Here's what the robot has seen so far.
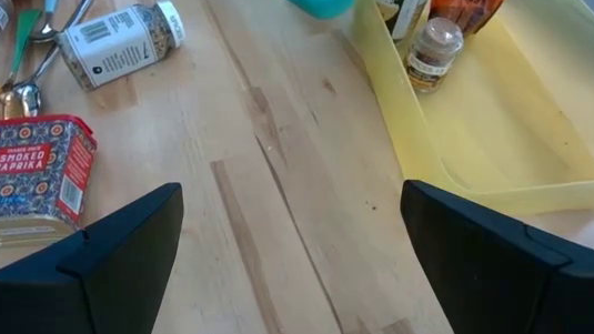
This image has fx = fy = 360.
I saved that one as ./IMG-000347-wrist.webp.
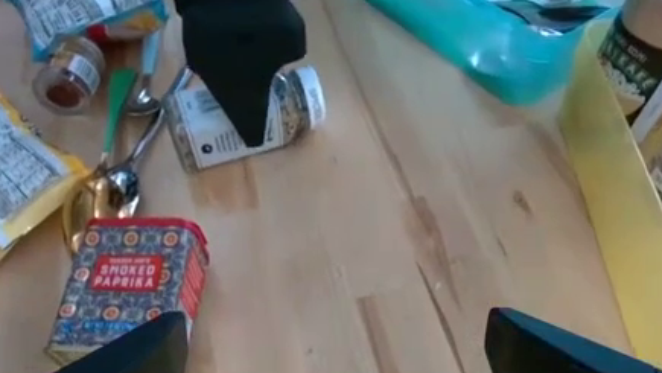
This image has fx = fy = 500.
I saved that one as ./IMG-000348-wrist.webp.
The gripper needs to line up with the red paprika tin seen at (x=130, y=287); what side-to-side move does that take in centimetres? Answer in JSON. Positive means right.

{"right_cm": -10.1}

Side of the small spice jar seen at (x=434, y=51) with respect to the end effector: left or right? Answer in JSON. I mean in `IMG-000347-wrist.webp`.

{"value": "right"}

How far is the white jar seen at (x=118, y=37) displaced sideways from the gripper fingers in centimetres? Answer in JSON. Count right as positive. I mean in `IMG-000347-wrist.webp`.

{"right_cm": -14.1}

